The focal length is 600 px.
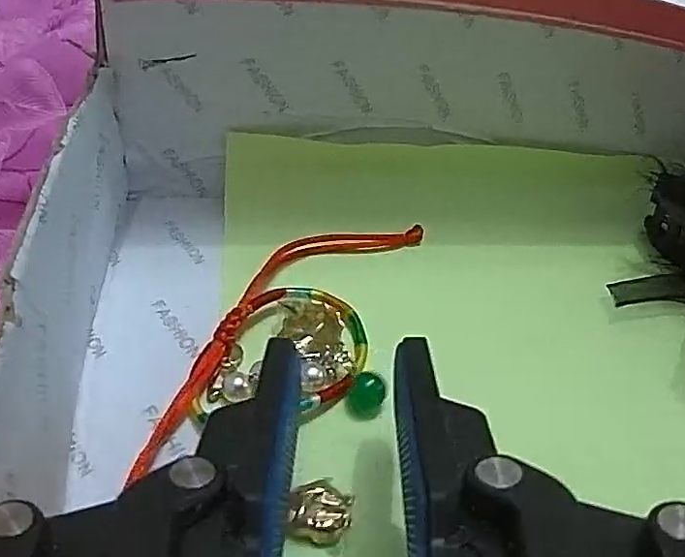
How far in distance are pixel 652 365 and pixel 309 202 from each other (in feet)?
0.395

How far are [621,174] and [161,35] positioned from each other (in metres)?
0.167

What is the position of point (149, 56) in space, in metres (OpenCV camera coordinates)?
(-0.056, -0.063, 0.156)

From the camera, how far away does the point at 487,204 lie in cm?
19.9

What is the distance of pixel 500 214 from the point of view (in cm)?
20.0

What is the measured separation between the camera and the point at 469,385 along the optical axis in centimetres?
15.4

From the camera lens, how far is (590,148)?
199 millimetres

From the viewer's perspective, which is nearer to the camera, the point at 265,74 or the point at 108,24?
the point at 108,24

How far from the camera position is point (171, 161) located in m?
0.185

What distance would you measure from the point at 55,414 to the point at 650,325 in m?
0.172

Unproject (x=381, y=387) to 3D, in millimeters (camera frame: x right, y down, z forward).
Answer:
(9, 27, 144)

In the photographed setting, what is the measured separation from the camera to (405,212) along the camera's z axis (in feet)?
0.641

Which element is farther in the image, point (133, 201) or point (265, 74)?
point (133, 201)

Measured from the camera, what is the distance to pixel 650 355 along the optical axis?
0.541 feet

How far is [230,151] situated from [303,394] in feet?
0.279

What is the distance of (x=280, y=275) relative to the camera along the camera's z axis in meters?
0.173

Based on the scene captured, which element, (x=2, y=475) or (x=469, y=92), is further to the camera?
(x=469, y=92)

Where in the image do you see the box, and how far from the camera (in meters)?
(448, 62), 0.170 meters
